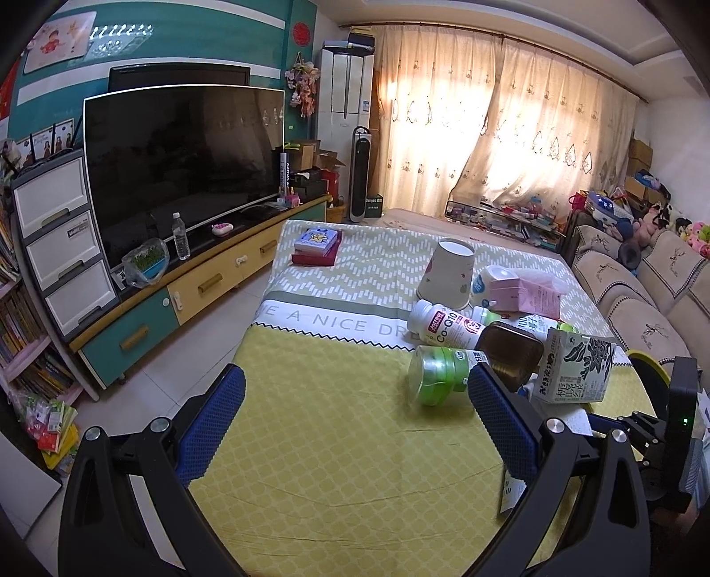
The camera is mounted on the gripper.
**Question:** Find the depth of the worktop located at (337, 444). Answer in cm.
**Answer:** Estimated at 20.1 centimetres.

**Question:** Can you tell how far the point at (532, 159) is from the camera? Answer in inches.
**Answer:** The point at (532, 159) sits about 82.9 inches away.

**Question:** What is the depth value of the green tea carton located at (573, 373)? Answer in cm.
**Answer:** I'd say 19.5 centimetres.

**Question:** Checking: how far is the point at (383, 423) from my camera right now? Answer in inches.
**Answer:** Somewhere near 8.7 inches.

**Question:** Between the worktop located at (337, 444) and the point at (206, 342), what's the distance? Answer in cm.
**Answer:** Around 125.3 centimetres, point to point.

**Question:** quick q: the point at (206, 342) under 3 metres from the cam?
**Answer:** yep

